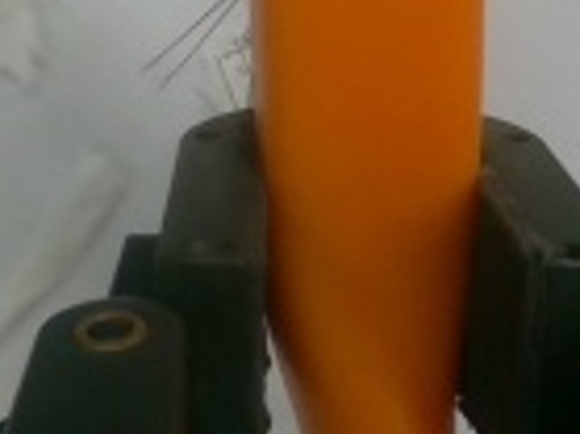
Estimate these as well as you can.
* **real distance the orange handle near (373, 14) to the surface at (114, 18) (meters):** 0.172
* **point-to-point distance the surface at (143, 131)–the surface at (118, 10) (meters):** 0.037
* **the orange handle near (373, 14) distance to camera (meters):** 0.082
